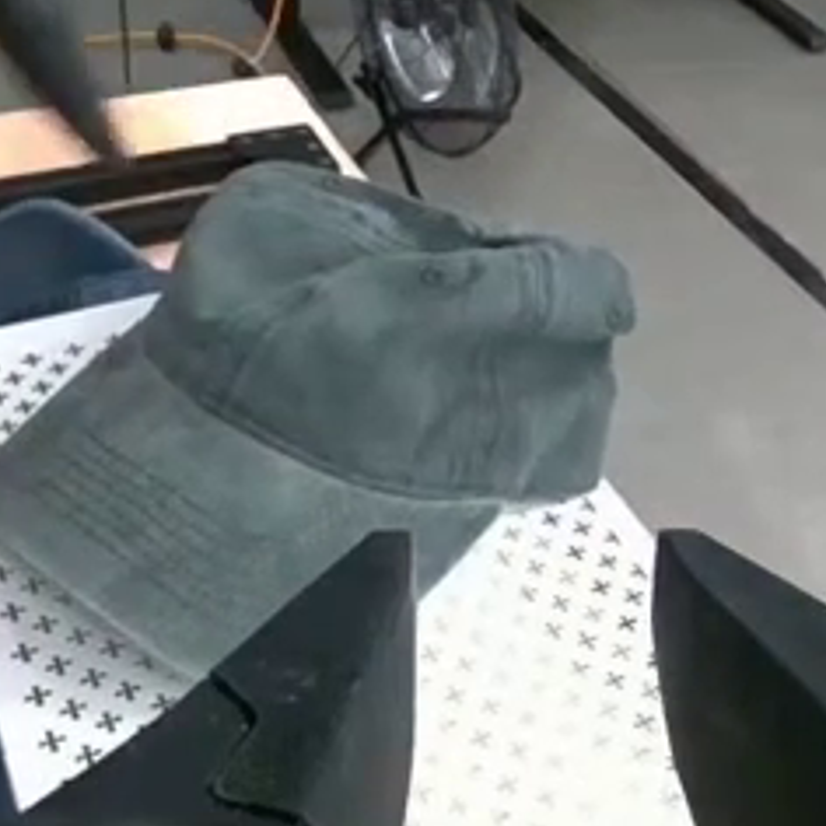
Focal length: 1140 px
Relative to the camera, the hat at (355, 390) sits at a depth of 362 mm.
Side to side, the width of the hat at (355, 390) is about 176 mm.
